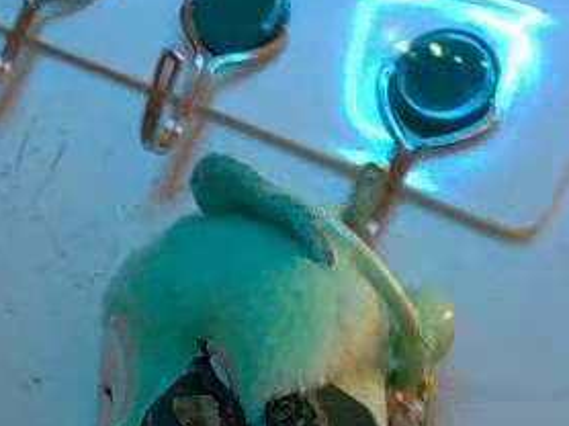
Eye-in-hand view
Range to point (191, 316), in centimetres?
about 10.5 centimeters
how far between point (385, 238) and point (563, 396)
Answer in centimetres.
about 4.1 centimeters
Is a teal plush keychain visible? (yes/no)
yes
